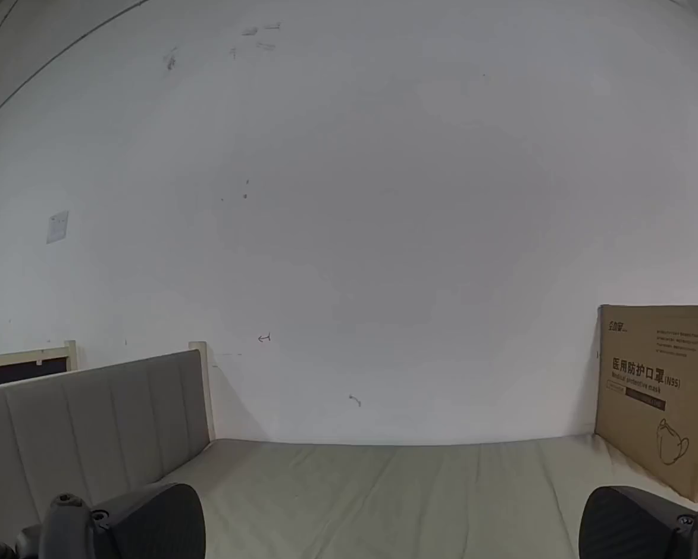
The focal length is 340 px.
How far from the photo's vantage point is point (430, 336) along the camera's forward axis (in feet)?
3.64

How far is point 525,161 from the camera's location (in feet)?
3.64

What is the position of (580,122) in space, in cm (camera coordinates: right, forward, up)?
(90.7, 107.8, 68.5)

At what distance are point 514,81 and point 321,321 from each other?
1.23 m

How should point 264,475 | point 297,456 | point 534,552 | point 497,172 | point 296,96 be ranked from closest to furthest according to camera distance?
point 534,552, point 264,475, point 297,456, point 497,172, point 296,96

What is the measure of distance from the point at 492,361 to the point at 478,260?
1.170 ft

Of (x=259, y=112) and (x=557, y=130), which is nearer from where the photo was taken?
(x=557, y=130)

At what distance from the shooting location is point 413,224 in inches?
45.53

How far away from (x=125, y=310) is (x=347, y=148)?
116.8 cm

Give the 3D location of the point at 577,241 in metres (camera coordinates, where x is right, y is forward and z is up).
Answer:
(0.828, 1.050, 0.166)

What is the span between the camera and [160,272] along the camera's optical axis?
51.53 inches

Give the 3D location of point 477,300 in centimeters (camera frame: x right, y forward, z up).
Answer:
(43.7, 109.6, -6.5)

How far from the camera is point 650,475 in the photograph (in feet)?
1.83

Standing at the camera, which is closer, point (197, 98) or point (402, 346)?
point (402, 346)

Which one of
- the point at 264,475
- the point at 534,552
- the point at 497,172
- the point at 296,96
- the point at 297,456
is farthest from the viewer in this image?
the point at 296,96

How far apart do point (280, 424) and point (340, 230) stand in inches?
29.21

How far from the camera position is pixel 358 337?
45.30 inches

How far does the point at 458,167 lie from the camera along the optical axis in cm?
114.8

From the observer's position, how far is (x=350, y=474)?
868mm

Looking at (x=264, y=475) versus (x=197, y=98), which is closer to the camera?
(x=264, y=475)

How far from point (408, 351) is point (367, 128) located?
84.2cm

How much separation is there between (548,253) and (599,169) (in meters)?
0.45

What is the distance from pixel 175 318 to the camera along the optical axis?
1.28 metres
